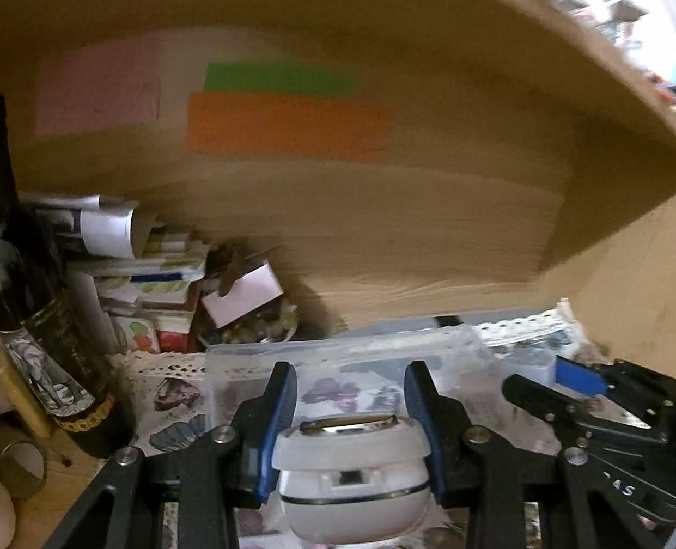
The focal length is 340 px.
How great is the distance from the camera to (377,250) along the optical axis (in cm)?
40.3

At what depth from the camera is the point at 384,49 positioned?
0.902 feet

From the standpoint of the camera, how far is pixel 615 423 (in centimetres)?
11.4

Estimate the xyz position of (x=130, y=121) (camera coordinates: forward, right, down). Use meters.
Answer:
(0.252, -0.201, -0.149)

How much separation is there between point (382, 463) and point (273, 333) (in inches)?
10.54

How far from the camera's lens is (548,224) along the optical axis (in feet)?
1.47

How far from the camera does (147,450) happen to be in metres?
0.22

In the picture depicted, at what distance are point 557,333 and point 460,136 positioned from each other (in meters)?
0.33

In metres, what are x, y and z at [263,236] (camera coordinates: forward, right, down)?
(0.358, -0.081, -0.041)

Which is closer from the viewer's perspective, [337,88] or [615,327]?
[337,88]

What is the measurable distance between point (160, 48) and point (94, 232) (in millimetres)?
182

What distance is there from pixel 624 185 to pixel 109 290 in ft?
1.92

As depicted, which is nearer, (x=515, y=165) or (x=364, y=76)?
(x=364, y=76)

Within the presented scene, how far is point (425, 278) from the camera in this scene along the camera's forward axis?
1.464ft

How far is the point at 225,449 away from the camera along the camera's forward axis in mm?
70

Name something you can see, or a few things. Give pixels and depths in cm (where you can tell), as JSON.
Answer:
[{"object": "clear plastic box", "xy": [346, 356]}, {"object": "round white plastic case", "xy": [351, 483], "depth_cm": 6.1}]

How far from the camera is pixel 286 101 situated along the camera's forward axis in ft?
0.94

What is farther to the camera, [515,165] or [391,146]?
[515,165]
